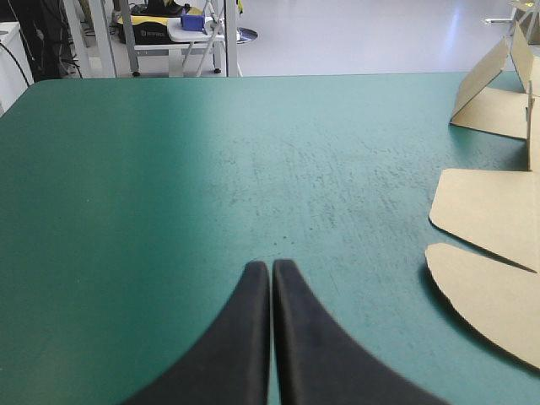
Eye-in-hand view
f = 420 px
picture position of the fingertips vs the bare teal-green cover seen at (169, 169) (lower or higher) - lower
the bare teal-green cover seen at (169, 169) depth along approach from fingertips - 38.2 centimetres
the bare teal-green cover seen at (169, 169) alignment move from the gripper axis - left 11.7 centimetres; down 9.4 centimetres
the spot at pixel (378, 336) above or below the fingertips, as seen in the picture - below
